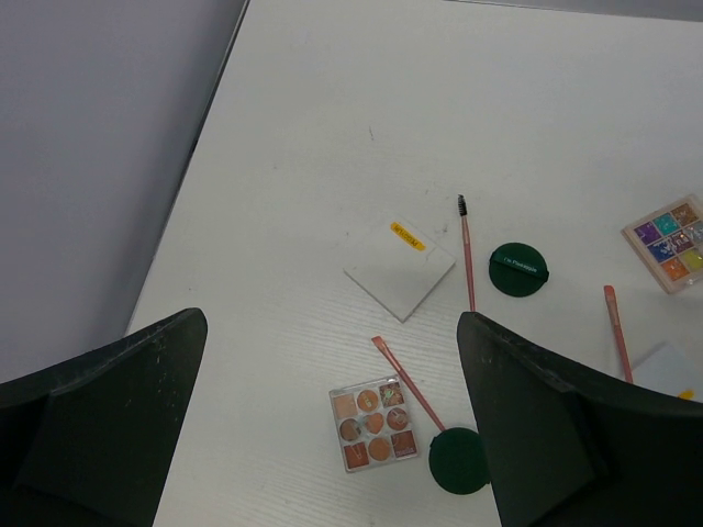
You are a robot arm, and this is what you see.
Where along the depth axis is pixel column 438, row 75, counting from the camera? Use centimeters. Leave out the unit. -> 47.0
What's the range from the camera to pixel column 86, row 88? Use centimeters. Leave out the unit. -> 36.7
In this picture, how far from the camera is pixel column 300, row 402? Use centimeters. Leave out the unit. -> 38.8
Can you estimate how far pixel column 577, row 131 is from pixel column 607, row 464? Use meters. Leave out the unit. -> 0.446
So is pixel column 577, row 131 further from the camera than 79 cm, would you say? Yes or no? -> no
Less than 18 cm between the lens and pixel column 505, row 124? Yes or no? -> no
